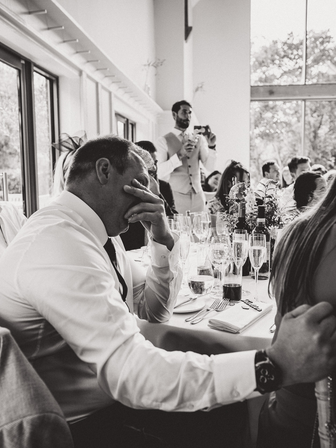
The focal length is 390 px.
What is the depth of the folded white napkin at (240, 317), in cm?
140.9
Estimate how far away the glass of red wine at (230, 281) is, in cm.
169.3
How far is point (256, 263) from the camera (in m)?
1.717
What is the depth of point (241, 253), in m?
1.658
